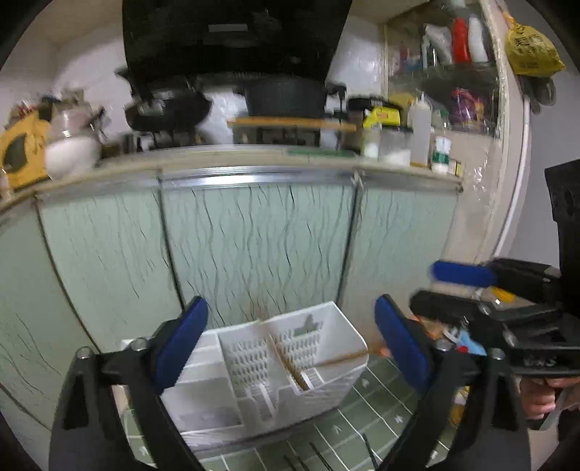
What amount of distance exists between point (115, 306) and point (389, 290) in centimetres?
86.8

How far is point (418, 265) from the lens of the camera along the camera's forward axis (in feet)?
2.19

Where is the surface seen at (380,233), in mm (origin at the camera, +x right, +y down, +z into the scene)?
(244, -17, 566)

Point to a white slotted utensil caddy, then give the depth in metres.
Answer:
[276,362], 0.228 metres

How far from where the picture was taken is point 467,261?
0.59 m

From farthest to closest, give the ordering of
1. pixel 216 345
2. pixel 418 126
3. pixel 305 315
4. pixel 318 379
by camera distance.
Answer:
pixel 418 126
pixel 318 379
pixel 305 315
pixel 216 345

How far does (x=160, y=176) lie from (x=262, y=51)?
69.7 centimetres

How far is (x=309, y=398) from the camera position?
182mm

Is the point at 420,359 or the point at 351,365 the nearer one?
the point at 420,359

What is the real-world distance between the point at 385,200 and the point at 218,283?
47.3 cm

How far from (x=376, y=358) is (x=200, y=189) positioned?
19.47 inches

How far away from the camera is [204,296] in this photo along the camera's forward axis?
1.794ft

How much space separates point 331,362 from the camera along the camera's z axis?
0.25m

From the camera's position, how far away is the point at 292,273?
57.4 cm

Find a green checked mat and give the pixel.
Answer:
[362,428]

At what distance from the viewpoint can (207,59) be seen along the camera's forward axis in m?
0.65

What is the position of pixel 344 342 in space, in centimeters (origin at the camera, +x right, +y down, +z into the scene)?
(6.1, 11.4, 22.6)

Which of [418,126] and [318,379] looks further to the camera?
[418,126]

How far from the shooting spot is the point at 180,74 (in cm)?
67.2
